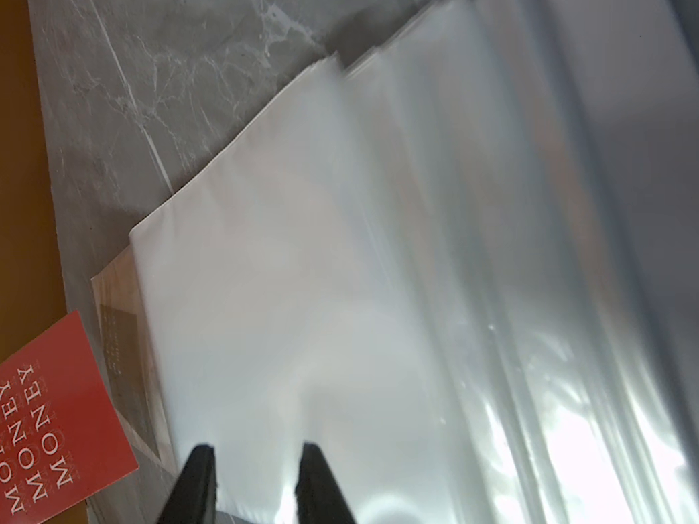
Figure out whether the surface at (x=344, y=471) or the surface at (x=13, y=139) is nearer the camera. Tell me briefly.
It's the surface at (x=344, y=471).

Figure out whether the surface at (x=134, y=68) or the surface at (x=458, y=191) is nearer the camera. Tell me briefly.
It's the surface at (x=458, y=191).

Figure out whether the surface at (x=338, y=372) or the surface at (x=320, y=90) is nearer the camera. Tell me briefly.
It's the surface at (x=320, y=90).

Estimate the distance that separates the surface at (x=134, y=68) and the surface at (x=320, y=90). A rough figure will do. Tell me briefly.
Around 209 millimeters, point to point.

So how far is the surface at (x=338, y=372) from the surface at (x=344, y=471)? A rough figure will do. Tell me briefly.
I'd say 31 millimeters.

